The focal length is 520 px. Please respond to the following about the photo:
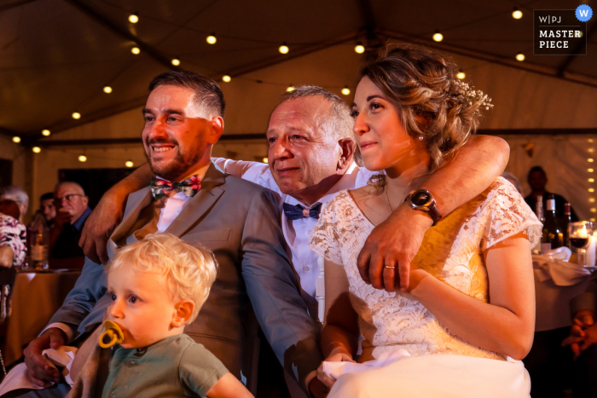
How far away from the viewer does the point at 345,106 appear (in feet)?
7.48

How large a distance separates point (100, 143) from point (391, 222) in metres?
11.3

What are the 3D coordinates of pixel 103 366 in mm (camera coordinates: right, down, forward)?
(-517, 443, 1372)

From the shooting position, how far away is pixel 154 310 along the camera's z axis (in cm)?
131

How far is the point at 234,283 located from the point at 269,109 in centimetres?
978

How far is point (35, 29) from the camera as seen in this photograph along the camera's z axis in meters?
7.28

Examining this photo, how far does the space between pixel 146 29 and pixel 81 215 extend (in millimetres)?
3979

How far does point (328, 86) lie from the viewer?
10969 millimetres

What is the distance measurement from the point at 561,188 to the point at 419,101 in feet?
31.1

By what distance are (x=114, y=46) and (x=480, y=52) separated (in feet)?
22.1

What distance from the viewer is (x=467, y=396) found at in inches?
47.1

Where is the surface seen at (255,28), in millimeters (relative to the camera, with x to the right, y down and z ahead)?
(-764, -3027, 9180)

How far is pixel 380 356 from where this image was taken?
1.30m

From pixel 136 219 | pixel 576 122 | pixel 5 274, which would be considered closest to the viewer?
pixel 136 219

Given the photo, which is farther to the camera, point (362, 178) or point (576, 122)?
point (576, 122)

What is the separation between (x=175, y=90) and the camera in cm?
200

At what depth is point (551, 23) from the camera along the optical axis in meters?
5.92

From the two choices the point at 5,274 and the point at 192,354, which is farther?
the point at 5,274

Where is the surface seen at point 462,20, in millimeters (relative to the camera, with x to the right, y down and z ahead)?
(2785, -3038, 8773)

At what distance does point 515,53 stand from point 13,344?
9333mm

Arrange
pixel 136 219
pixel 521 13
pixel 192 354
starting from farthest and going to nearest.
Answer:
pixel 521 13, pixel 136 219, pixel 192 354

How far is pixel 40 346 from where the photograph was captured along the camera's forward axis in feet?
6.19

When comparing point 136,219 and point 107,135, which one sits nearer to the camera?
point 136,219
